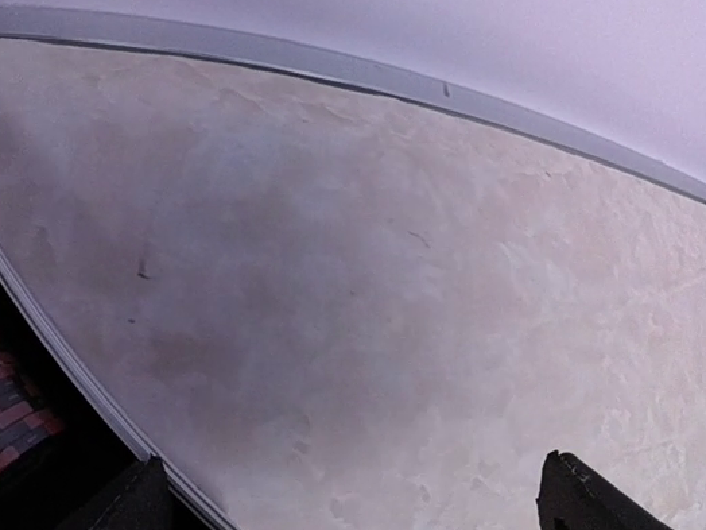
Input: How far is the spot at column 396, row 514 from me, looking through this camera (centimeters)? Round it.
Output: 15 centimeters
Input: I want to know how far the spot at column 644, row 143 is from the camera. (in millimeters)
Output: 321 millimeters
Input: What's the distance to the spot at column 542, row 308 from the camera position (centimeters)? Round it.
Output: 20 centimeters
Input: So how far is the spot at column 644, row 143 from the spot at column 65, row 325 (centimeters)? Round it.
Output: 39 centimeters
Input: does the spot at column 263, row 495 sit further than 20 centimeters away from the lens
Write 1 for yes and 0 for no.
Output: 0
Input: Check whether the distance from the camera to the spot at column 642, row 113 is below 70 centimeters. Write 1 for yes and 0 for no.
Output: 1
